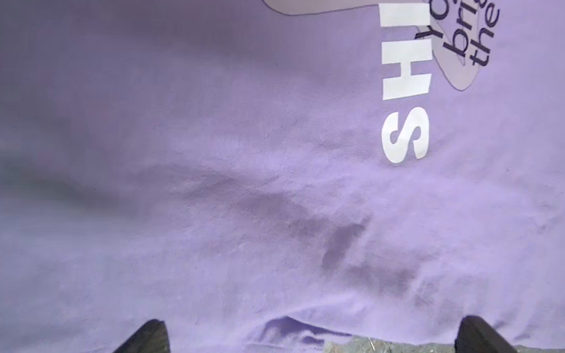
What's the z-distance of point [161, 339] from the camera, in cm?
9.9
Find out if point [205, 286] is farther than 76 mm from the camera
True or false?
True.
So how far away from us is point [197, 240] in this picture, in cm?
15.1
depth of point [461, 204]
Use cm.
21.0
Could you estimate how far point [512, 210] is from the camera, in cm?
23.2
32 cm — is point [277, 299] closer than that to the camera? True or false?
True.
